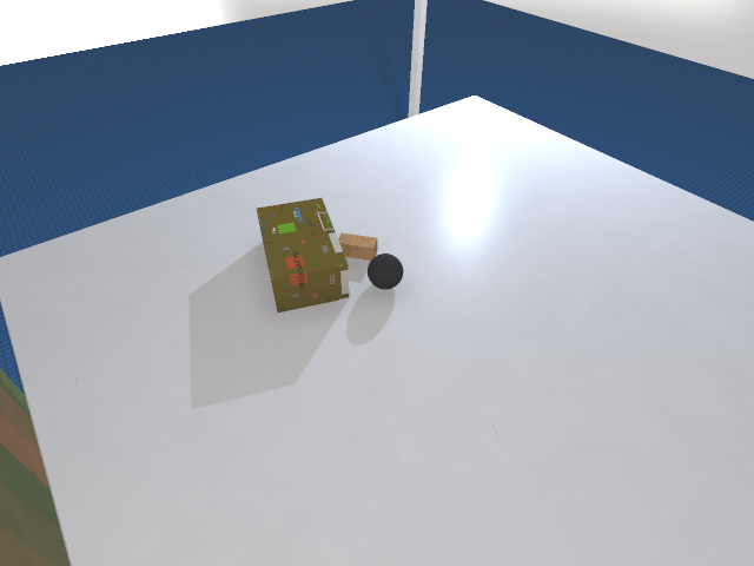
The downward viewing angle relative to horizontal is 44°.
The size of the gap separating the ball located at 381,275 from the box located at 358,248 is 3cm.
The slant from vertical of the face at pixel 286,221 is 90°.
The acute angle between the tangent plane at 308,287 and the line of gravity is 0°.
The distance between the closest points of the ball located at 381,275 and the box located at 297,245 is 3cm.
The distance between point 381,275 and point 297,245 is 14cm.
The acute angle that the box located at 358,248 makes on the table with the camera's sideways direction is 12°.
